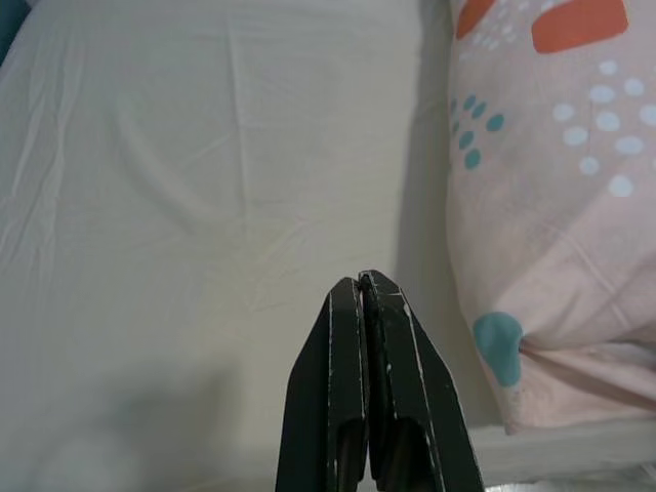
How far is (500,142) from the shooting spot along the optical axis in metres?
0.273

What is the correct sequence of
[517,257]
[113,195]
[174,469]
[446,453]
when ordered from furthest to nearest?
1. [113,195]
2. [174,469]
3. [517,257]
4. [446,453]

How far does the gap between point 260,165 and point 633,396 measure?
1.223 feet

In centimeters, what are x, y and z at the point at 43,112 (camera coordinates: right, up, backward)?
(-37.7, 17.4, -54.5)

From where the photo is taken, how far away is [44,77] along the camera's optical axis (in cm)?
57.3

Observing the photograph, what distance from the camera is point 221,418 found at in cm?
35.2

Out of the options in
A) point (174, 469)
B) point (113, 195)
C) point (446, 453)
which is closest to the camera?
point (446, 453)

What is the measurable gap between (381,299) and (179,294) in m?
0.363

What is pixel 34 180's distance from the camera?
0.511 metres

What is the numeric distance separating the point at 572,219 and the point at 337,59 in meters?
0.367

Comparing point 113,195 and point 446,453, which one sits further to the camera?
point 113,195

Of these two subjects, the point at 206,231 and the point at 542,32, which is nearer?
the point at 542,32

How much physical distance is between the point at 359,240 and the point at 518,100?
0.600ft

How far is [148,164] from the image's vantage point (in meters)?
0.483

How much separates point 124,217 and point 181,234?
0.254 ft

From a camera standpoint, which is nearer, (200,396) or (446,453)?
(446,453)

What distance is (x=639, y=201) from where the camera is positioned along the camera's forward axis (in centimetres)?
22.9

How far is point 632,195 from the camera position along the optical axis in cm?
23.0

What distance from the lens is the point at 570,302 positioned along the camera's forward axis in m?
0.232

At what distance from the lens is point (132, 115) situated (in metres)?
0.521

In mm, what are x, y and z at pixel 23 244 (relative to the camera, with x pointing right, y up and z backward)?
(-347, 0, -469)

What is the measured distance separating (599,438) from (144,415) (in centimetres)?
35.8

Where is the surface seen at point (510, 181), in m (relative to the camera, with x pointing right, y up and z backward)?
(0.110, 0.038, -0.256)
